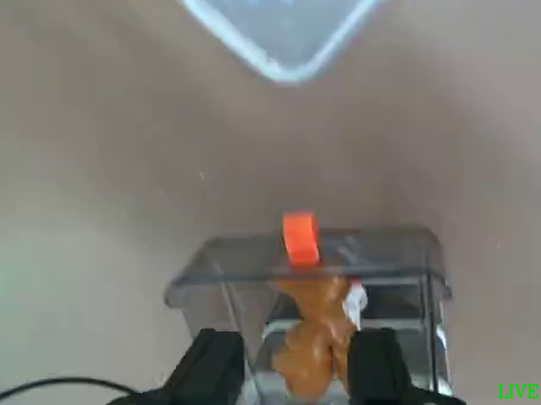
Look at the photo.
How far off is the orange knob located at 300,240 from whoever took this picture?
21.0 cm
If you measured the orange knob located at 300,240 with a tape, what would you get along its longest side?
2.7 cm
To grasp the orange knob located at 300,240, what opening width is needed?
1.5 cm
